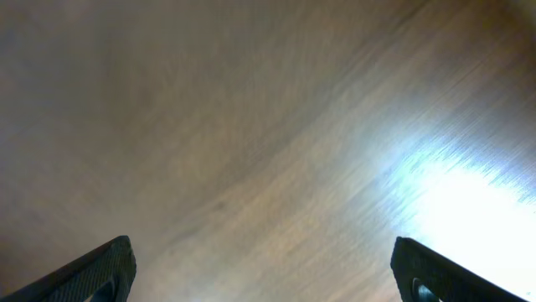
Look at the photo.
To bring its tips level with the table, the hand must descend 9.0 inches.
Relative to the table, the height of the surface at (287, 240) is 0.0 inches.
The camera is 12.4 inches above the table.
